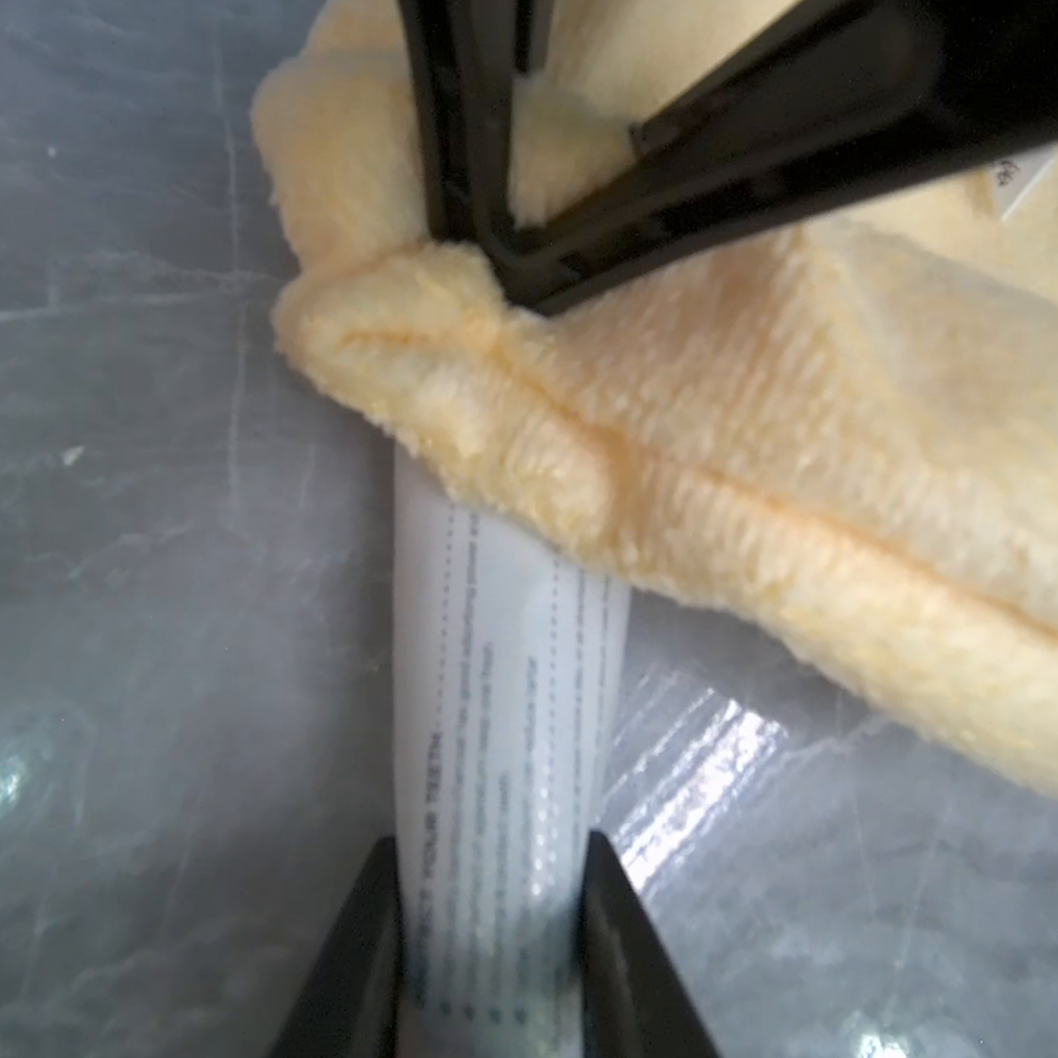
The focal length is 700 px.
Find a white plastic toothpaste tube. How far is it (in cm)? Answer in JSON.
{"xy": [505, 624], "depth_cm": 8.6}
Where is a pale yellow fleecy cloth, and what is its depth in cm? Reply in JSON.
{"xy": [823, 434], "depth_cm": 7.7}
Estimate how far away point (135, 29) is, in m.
0.12
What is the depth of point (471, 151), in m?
0.08
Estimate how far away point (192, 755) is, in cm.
10.0
